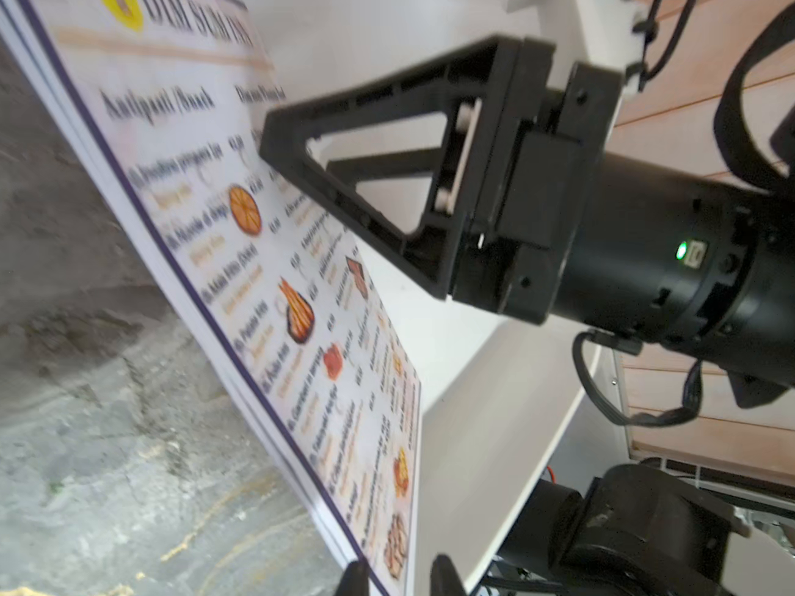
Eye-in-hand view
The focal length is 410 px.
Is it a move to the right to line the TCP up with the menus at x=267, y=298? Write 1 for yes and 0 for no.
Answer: 0
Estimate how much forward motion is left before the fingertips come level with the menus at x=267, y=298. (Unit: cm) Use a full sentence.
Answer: Looking down the gripper's axis, the fingertips are behind the menus at x=267, y=298 by 4.5 cm.
